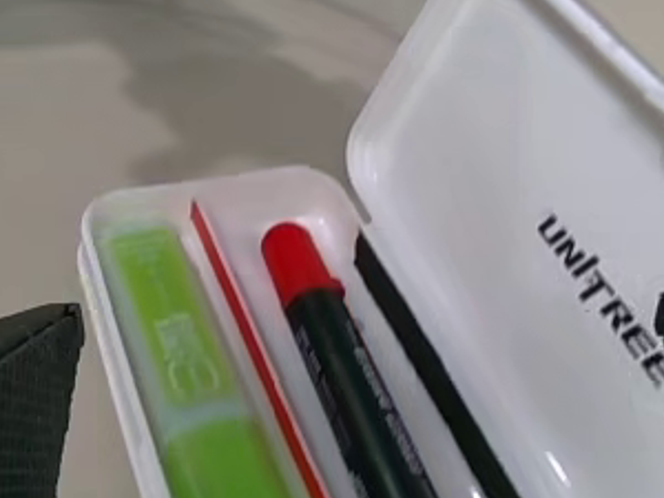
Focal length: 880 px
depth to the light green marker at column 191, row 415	22 centimeters
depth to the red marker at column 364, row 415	23 centimeters
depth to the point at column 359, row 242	29 centimeters
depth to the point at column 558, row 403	23 centimeters
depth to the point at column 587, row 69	22 centimeters
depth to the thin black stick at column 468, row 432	24 centimeters
